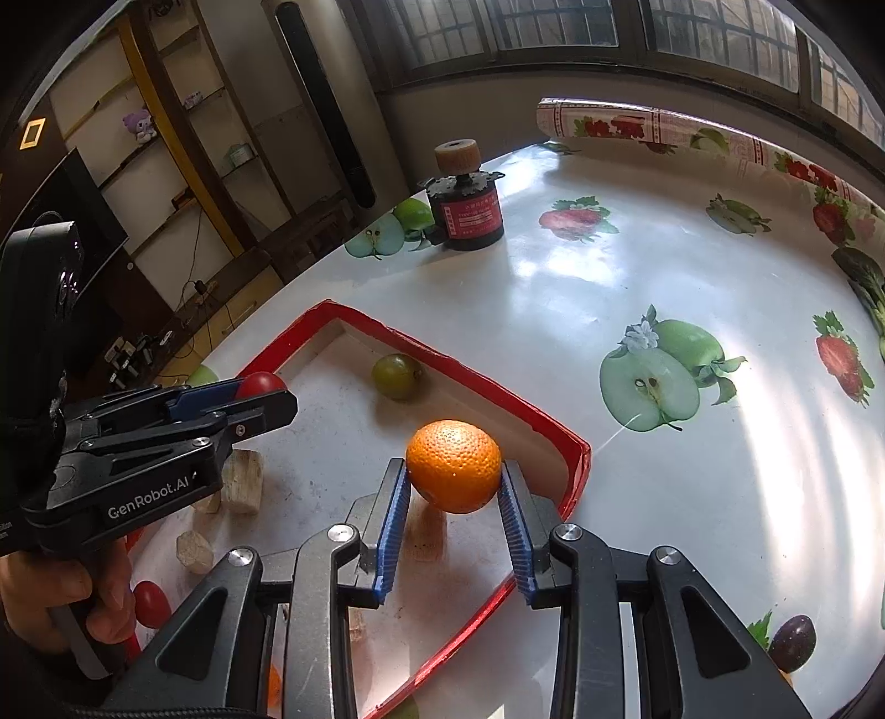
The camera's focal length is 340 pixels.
the orange grip opening	0.031 meters
spatial distance the orange at (454,466) to the worktop at (653,487)	0.101 meters
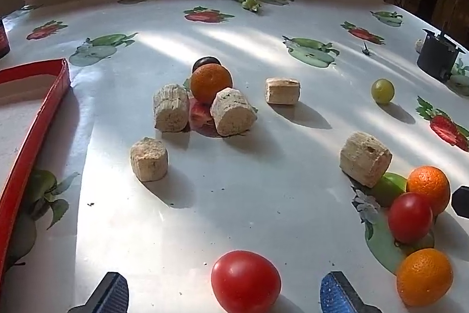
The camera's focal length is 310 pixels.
the lone red tomato grip opening	0.034 meters
spatial distance the red-rimmed tray at (6,187) to the lone red tomato at (245,283)	0.141 meters
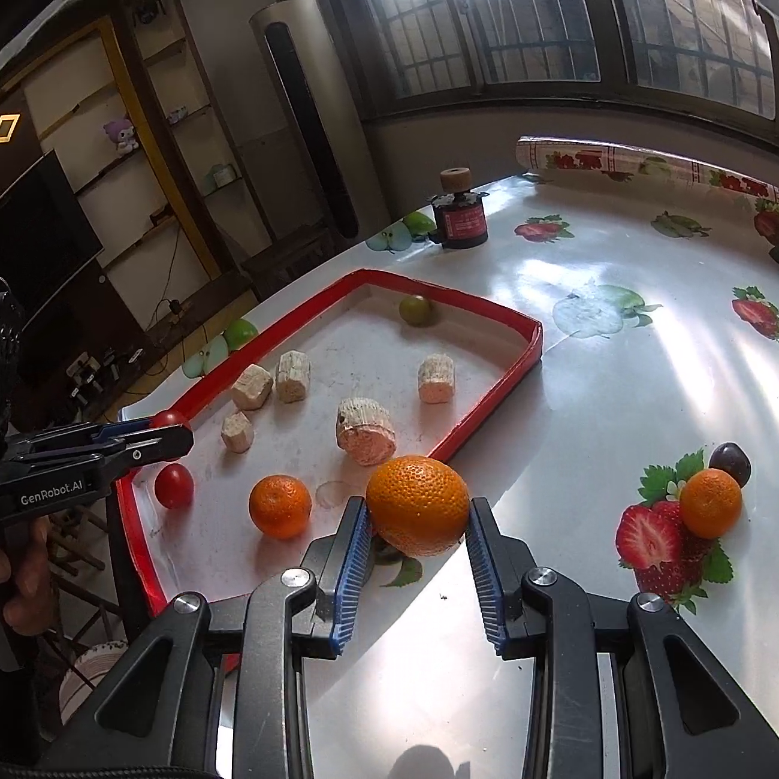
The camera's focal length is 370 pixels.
the large orange grip opening	0.030 meters
spatial distance the dark plum at (730,461) to the large orange at (416,504)	0.174 meters
